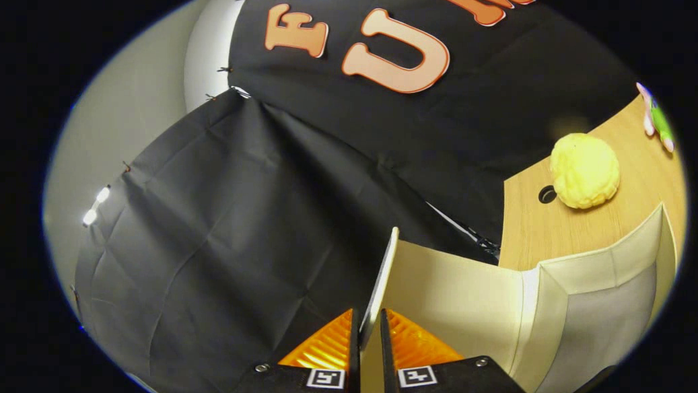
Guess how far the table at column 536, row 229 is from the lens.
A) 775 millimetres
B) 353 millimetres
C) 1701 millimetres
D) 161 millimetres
B
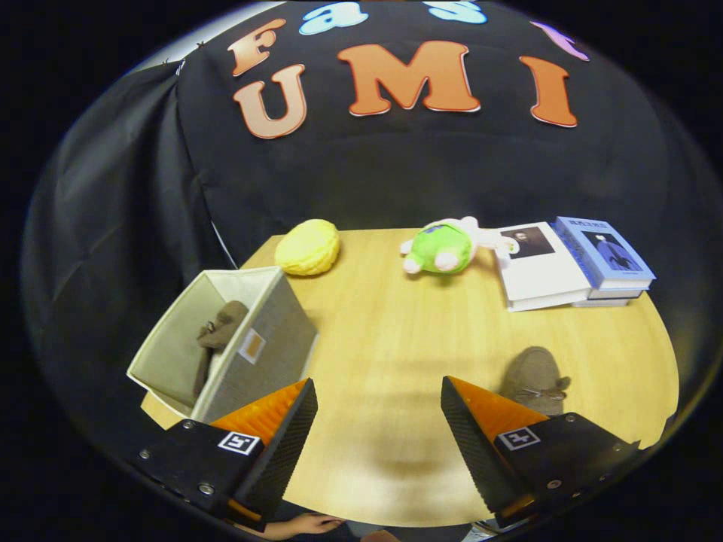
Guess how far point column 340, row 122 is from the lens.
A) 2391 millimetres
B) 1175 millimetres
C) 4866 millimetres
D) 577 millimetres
D
